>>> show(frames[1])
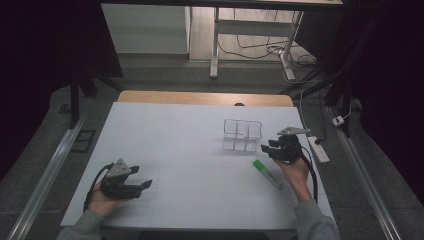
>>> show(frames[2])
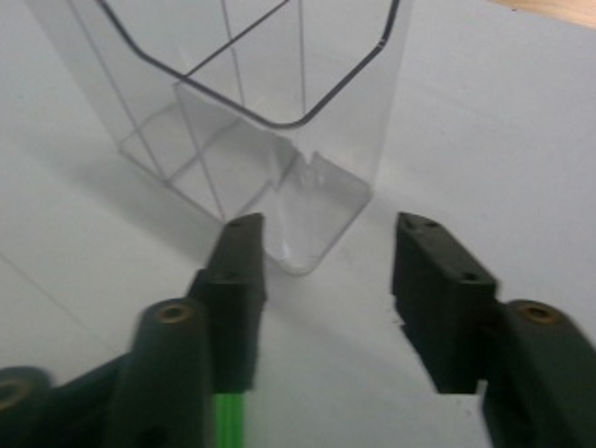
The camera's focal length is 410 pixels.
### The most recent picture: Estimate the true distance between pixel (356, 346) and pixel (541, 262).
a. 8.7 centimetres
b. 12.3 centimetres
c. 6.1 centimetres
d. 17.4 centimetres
a. 8.7 centimetres

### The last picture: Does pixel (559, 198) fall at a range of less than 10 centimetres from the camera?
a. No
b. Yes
a. No

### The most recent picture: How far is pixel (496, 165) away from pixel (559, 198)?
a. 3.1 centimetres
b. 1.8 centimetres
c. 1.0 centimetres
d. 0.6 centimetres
a. 3.1 centimetres

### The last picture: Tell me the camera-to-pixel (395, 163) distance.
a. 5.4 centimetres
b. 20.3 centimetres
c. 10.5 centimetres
b. 20.3 centimetres

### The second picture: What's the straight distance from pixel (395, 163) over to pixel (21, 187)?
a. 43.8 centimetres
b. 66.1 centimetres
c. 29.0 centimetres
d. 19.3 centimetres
d. 19.3 centimetres

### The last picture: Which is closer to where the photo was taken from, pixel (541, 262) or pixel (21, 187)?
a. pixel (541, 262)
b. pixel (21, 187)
a. pixel (541, 262)

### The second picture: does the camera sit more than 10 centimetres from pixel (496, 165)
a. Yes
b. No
a. Yes

